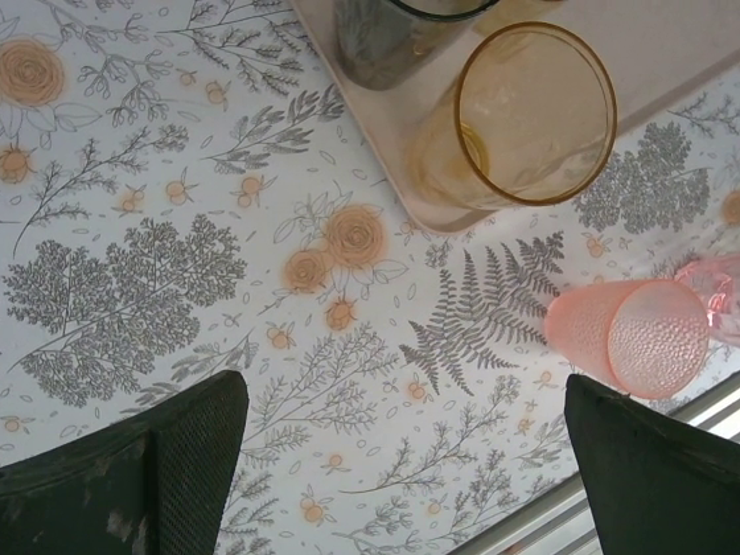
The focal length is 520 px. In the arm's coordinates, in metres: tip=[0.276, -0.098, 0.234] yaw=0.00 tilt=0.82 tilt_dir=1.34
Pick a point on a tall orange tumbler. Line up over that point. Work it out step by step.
Tall orange tumbler: pixel (637, 333)
Spot straight below the gripper: (332, 320)
Error right in the picture: about 0.182 m
Error up in the picture: about -0.004 m
Picture right, in the arm's axes = (cos(yaw), sin(yaw)) = (cos(0.00), sin(0.00)) = (1.000, 0.000)
Picture up, in the arm's axes = (-sin(yaw), cos(yaw)) = (0.000, 1.000)
Move = error right * picture right + error up * picture up = 0.182 * (1.000, 0.000) + (-0.004) * (0.000, 1.000) = (0.182, -0.004) m
Target = tip + move = (0.276, -0.098) + (0.182, -0.004) = (0.458, -0.102) m
Distance to move = sqrt(0.182^2 + (-0.004)^2) = 0.182 m
Already lined up (within 0.02 m)? 0.182 >= 0.02, so no
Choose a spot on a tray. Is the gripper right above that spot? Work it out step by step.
Tray: pixel (661, 49)
Spot straight below the gripper: (332, 320)
Error right in the picture: about 0.262 m
Error up in the picture: about 0.212 m
Picture right, in the arm's axes = (cos(yaw), sin(yaw)) = (cos(0.00), sin(0.00)) = (1.000, 0.000)
Picture up, in the arm's axes = (-sin(yaw), cos(yaw)) = (0.000, 1.000)
Move = error right * picture right + error up * picture up = 0.262 * (1.000, 0.000) + 0.212 * (0.000, 1.000) = (0.262, 0.212) m
Target = tip + move = (0.276, -0.098) + (0.262, 0.212) = (0.538, 0.114) m
Distance to move = sqrt(0.262^2 + 0.212^2) = 0.337 m
Lined up (within 0.02 m)? 0.337 >= 0.02, so no
